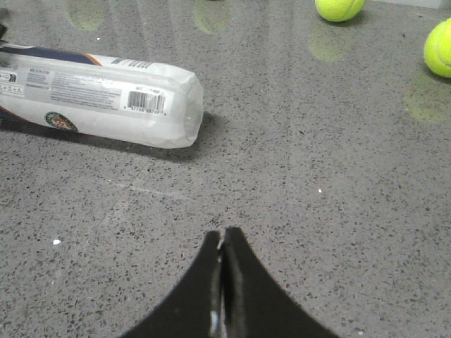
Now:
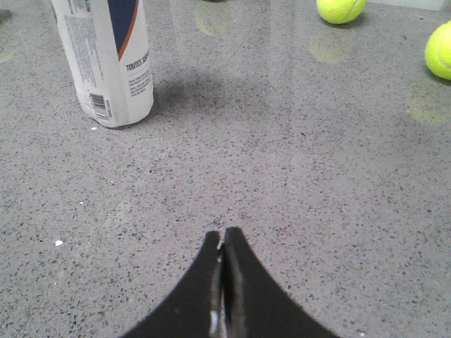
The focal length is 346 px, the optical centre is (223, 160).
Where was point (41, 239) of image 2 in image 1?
[38, 238]
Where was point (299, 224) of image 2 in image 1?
[298, 222]
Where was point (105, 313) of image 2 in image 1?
[103, 312]
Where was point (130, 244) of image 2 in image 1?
[127, 243]
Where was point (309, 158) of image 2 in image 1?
[307, 157]
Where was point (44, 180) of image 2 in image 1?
[41, 179]
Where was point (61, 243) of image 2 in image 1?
[59, 242]
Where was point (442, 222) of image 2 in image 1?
[440, 220]
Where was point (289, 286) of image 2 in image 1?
[287, 285]
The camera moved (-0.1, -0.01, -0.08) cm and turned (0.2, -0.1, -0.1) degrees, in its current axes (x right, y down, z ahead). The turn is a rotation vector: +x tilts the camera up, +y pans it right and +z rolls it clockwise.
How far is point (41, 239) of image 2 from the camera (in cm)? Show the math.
Match in image 1: (38, 238)
Lens distortion: small
With the camera's turn undone = (38, 238) rotated by (-0.2, 0.1, 0.1) degrees = (38, 239)
Parallax in x = 38 − 41 = -3 px, too small to triangulate
Depth ≈ 26.3 cm
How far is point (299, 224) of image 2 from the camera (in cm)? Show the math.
Match in image 1: (298, 222)
Lens distortion: small
With the camera's turn undone = (298, 222) rotated by (-0.2, 0.1, 0.1) degrees = (299, 223)
Parallax in y = 223 − 224 = -1 px, too small to triangulate
Depth ≈ 26.9 cm
